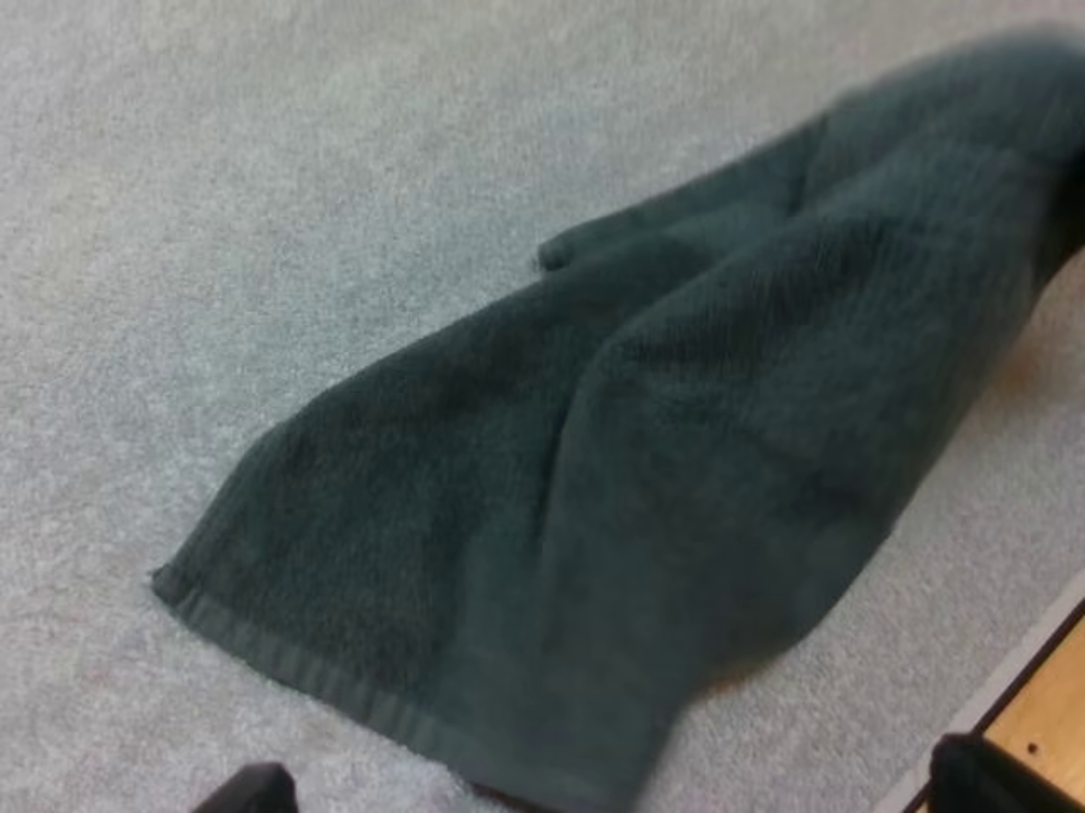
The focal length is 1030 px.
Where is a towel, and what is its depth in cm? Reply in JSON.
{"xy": [585, 503], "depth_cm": 37.3}
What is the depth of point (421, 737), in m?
0.350
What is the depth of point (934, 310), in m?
0.378
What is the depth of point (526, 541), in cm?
36.3
